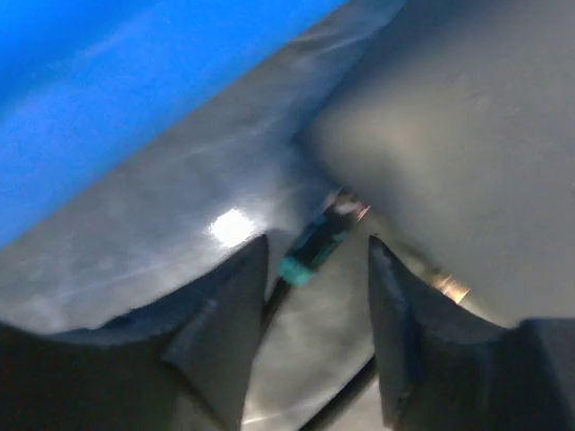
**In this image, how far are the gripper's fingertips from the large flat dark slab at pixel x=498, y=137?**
About 2.8in straight-line.

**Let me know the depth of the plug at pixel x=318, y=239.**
Its depth is about 5.7in.

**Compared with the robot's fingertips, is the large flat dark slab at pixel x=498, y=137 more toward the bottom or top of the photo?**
The large flat dark slab at pixel x=498, y=137 is closer to the top edge than the robot's fingertips.

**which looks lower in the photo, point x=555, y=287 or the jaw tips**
Point x=555, y=287 is lower in the photo.

